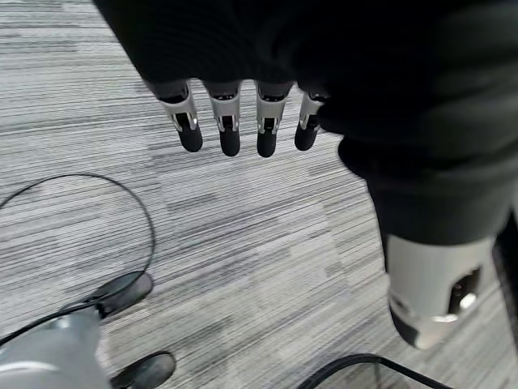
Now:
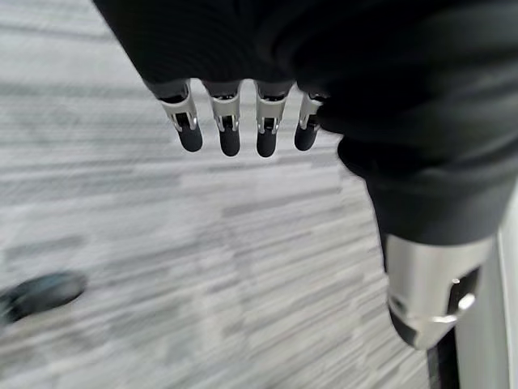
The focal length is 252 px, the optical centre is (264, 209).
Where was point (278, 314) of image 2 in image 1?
[372, 261]
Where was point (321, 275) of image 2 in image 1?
hidden
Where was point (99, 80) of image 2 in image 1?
hidden
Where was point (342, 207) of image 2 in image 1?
hidden
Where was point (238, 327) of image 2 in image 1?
[342, 271]
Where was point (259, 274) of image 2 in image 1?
[351, 225]
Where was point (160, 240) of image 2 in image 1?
[275, 197]
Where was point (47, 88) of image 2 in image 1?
hidden
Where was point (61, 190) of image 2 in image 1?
[205, 160]
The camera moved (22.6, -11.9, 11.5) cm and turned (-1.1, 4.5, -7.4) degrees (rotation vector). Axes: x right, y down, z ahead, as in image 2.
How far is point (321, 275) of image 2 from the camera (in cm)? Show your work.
Match in image 1: hidden, so can't triangulate
Depth by eye ≈ 85.8 cm
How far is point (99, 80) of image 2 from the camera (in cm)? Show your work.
Match in image 1: hidden, so can't triangulate
Depth by eye ≈ 53.9 cm
